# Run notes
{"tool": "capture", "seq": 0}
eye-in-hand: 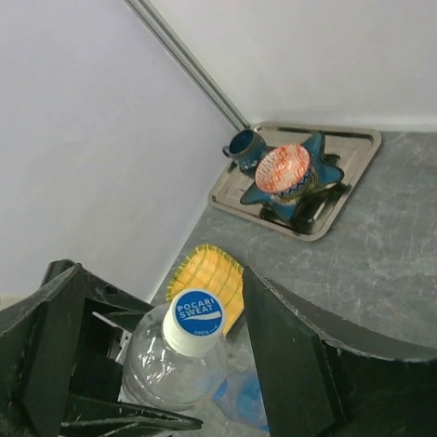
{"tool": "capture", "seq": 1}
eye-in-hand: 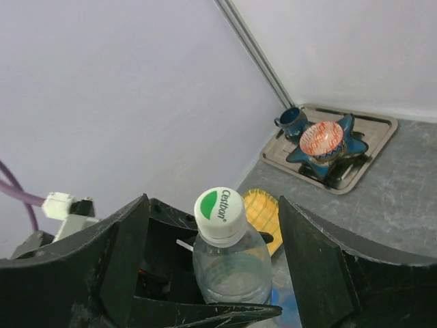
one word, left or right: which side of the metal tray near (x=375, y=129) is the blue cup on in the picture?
left
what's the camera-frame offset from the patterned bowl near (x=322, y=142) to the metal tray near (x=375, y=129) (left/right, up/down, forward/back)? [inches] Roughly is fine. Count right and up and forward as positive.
[5, 1, -1]
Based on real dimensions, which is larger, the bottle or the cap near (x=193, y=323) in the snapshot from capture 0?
bottle
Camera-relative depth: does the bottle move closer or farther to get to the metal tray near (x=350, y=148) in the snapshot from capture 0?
farther
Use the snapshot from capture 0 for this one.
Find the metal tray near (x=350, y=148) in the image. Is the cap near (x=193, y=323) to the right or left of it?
left
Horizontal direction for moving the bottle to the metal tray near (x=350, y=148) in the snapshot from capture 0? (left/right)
right
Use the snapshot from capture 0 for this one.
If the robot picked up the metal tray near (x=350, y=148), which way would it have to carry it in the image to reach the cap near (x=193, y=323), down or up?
down
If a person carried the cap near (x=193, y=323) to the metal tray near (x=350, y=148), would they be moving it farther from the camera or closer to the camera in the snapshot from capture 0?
farther
